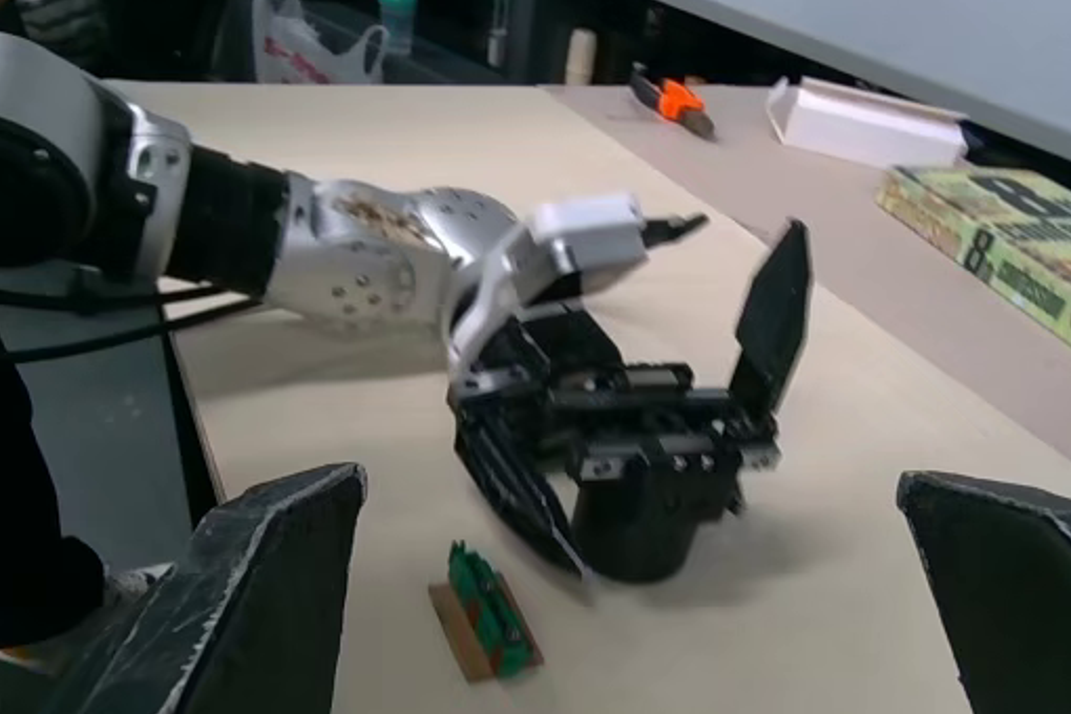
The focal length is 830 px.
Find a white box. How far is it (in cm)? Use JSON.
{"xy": [868, 118], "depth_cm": 77.5}
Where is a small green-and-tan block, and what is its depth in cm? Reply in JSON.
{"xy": [481, 614], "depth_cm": 26.5}
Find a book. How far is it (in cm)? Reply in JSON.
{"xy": [1067, 259], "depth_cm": 57.5}
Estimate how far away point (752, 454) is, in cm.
27.4
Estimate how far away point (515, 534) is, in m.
0.30
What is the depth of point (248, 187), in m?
0.33
